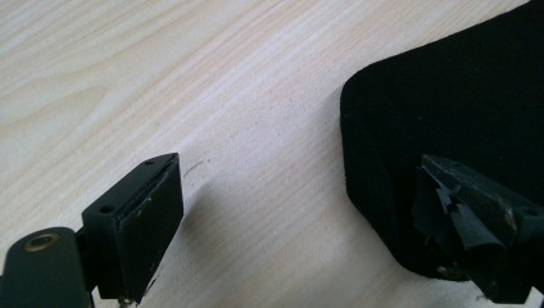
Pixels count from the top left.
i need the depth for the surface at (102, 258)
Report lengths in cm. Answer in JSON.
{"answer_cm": 6.2}
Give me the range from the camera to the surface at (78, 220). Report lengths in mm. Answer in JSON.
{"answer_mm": 108}
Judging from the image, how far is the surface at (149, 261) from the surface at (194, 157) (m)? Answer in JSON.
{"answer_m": 0.051}
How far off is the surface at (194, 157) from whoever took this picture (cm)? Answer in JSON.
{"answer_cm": 11.5}
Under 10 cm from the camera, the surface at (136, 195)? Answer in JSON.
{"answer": true}
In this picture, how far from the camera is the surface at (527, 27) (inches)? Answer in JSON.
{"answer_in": 4.5}
